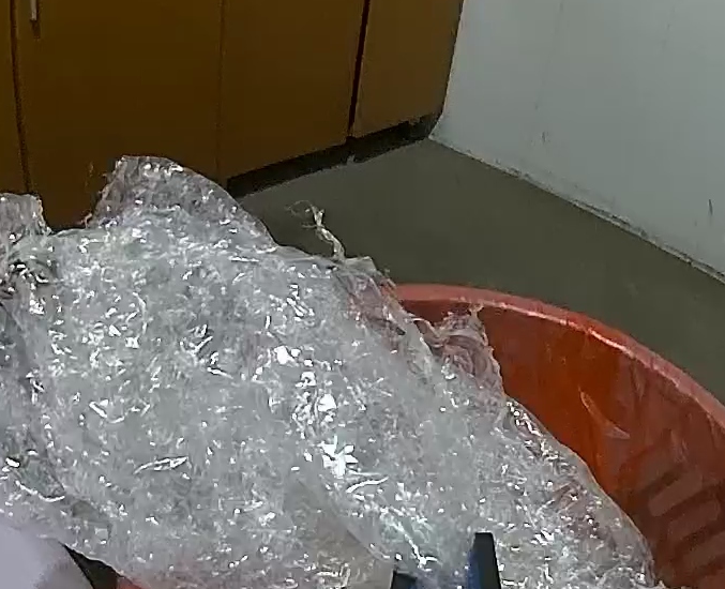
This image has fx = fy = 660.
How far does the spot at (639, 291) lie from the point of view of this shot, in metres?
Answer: 1.313
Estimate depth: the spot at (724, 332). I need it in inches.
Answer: 48.3
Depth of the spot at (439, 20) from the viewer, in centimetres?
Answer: 160.9
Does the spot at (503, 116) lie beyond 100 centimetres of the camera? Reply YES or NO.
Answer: YES.
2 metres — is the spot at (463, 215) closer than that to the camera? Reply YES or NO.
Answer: YES.
